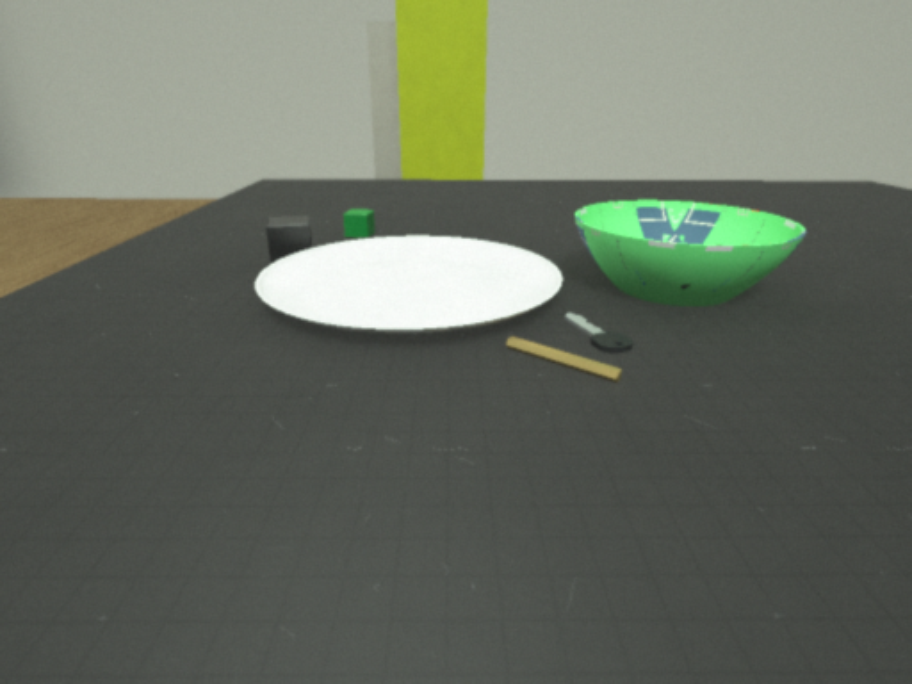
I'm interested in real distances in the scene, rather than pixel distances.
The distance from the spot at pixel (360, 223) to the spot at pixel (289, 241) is 3.7 in.
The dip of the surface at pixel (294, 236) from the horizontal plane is 89 degrees.
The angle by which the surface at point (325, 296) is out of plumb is 90 degrees.
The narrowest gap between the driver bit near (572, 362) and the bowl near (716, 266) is 3.5 in.
